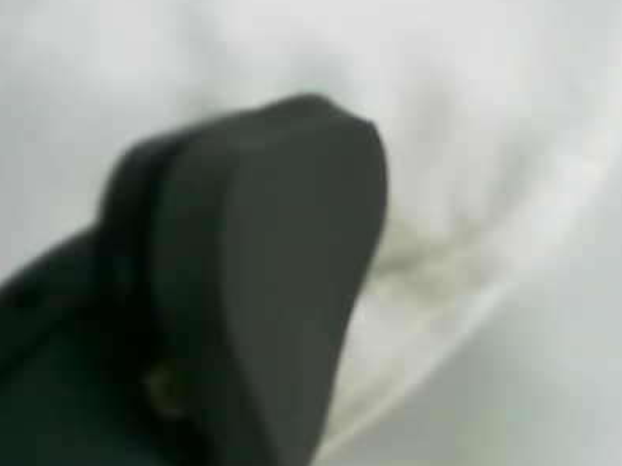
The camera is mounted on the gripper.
**Question:** Find the distance between point (356, 431) and the camera.
**Answer:** 21 centimetres

**Question:** Let me check the distance from point (524, 11) to point (543, 259).
**Answer:** 6 centimetres

**Question:** How much distance lies between point (567, 259) and point (594, 344), point to point?
**Answer:** 2 centimetres

**Question:** From the camera, how far is point (543, 259)?
**Answer:** 21 centimetres

**Question:** In this picture, how far from the camera is point (594, 344)?
**Answer:** 20 centimetres

**Question:** Report the depth value at point (524, 11).
**Answer:** 21 centimetres

**Question:** Does the gap between the lens and point (567, 259) exceed 10 centimetres?
**Answer:** yes

**Question:** I want to know how far point (357, 443) is from the camera.
**Answer:** 21 centimetres

